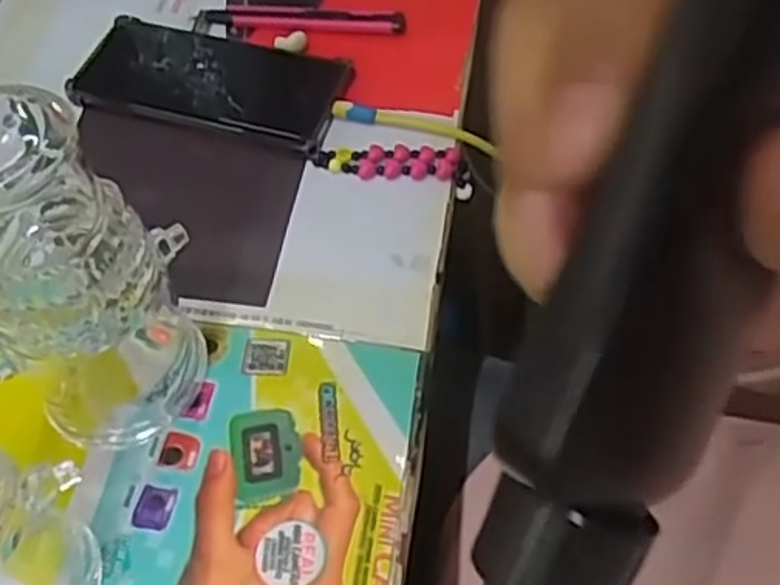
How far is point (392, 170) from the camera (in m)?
0.491
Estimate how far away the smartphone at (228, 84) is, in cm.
54.0
